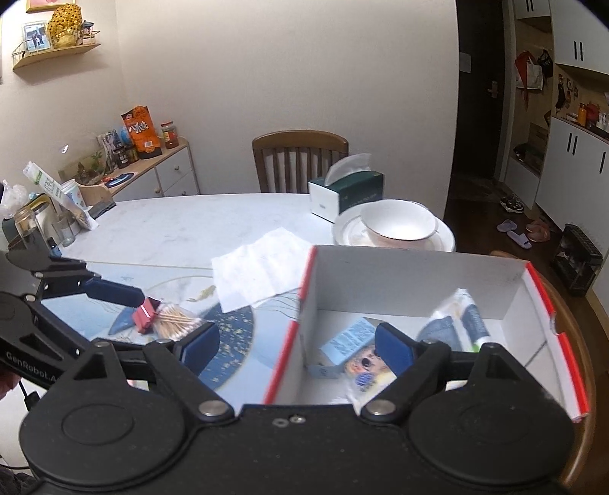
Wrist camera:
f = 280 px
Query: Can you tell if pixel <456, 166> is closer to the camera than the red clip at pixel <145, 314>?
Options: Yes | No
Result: No
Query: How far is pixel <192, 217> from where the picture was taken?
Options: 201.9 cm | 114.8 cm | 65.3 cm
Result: 65.3 cm
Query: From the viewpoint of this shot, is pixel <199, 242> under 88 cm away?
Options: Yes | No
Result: Yes
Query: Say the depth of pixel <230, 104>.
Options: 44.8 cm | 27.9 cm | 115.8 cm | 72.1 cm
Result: 115.8 cm
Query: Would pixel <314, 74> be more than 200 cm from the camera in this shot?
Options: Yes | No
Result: No
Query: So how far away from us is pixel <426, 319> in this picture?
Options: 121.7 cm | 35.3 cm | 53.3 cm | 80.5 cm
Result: 35.3 cm
